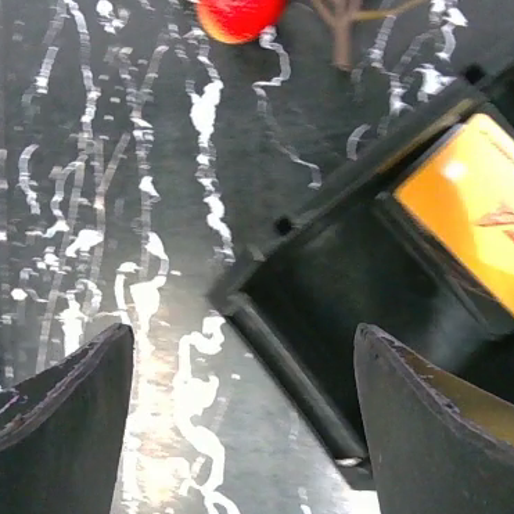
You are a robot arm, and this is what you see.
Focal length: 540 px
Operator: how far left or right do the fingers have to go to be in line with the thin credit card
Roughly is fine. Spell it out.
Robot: Right by eleven centimetres
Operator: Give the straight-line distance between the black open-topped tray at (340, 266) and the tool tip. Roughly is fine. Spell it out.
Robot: Fifteen centimetres
